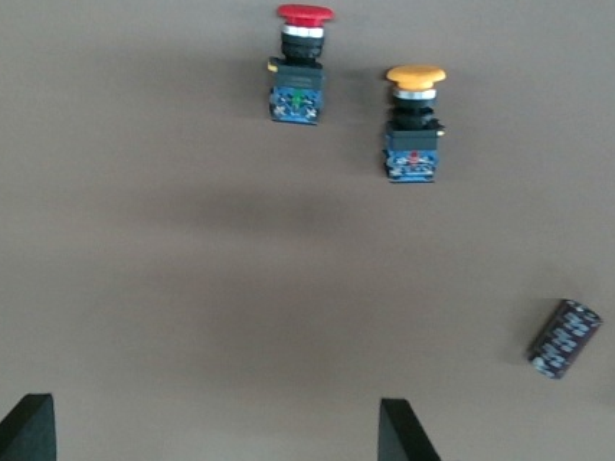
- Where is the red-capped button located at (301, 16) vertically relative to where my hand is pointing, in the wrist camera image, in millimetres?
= up by 163
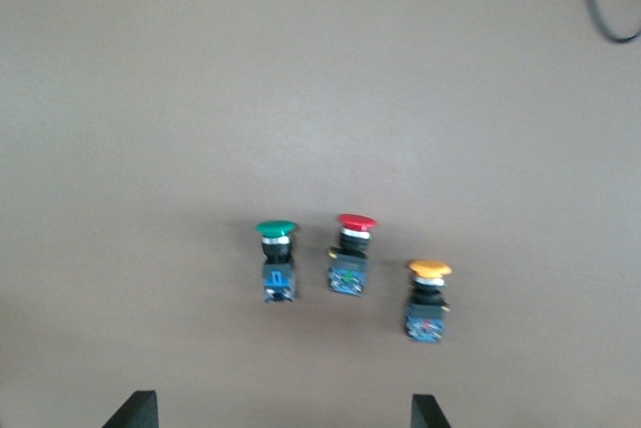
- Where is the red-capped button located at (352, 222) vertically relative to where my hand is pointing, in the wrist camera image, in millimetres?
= up by 53
